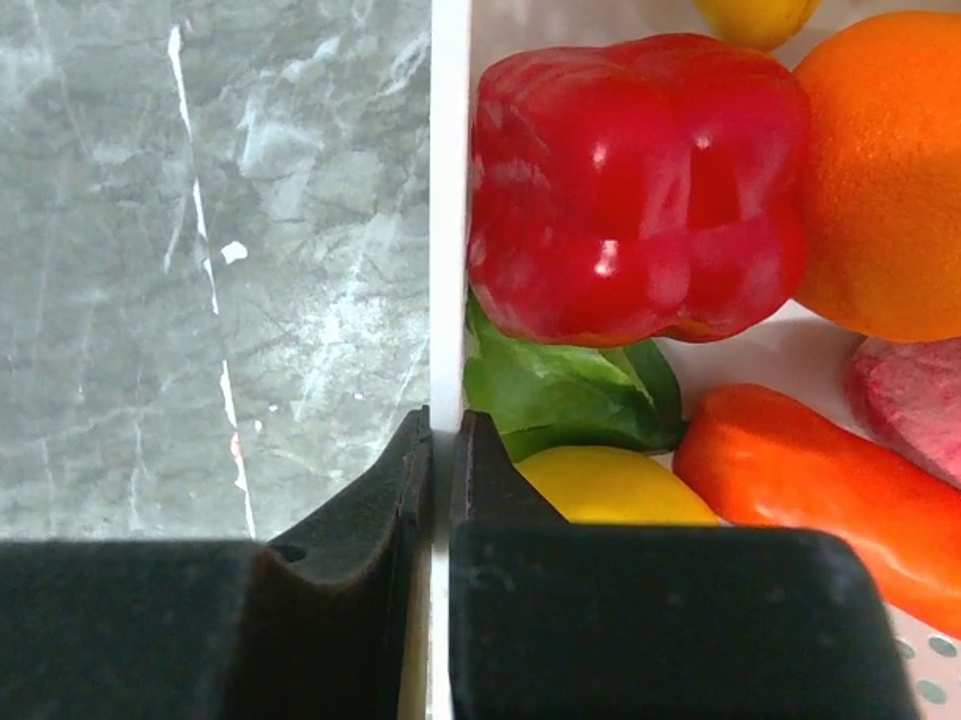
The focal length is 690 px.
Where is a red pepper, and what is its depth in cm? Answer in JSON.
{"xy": [637, 243], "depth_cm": 11.4}
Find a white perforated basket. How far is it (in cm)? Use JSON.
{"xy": [530, 3], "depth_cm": 17.3}
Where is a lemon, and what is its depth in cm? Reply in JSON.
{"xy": [604, 484], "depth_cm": 16.6}
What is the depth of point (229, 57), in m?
0.18
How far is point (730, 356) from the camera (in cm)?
19.5
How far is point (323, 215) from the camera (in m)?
0.20
